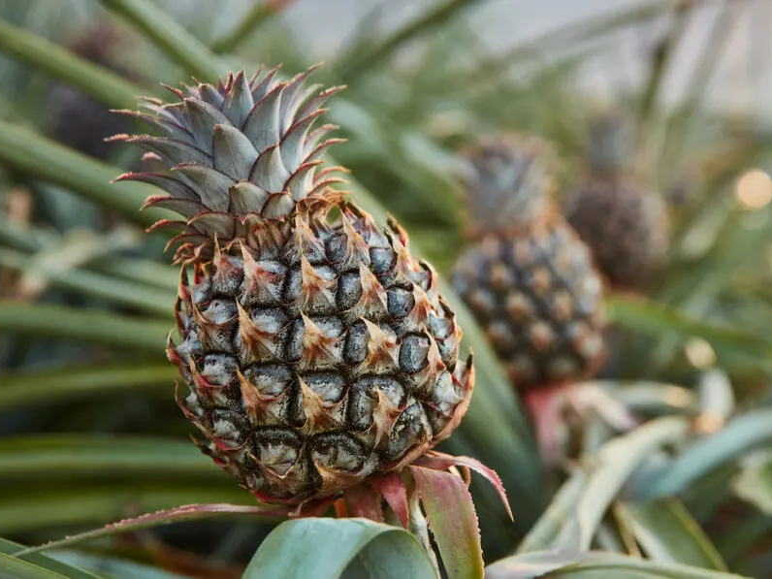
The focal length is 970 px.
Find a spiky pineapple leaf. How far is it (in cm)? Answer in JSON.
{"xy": [159, 521], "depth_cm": 42.5}
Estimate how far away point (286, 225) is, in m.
0.449
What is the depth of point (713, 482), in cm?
71.1
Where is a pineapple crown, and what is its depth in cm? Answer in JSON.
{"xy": [234, 156], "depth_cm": 43.4}
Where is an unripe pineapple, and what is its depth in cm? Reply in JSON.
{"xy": [296, 300], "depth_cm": 43.3}
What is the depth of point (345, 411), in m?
0.432
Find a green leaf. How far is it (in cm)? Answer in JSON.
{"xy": [771, 431], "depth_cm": 75.9}
